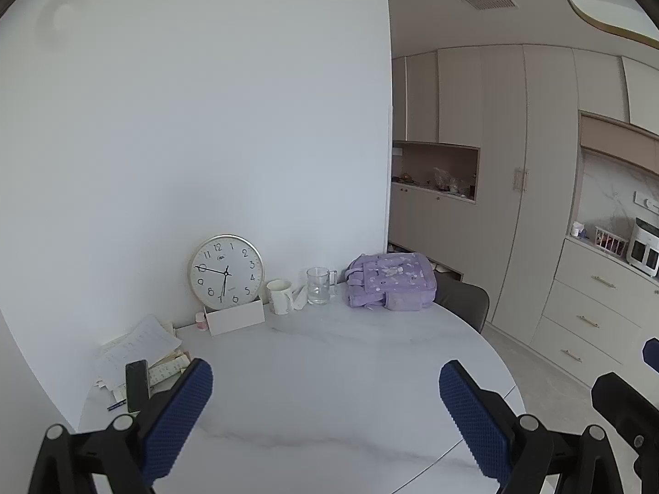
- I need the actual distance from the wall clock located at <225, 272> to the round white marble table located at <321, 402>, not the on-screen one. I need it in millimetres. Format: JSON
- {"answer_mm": 521}
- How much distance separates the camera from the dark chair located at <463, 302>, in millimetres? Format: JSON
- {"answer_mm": 977}
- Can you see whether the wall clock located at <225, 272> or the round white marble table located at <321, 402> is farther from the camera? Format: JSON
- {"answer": "wall clock"}
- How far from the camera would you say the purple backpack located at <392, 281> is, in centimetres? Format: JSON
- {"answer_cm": 102.2}
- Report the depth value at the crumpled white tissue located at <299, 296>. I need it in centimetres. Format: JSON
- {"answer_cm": 102.3}
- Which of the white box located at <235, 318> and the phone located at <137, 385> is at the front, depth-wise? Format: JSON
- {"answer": "phone"}
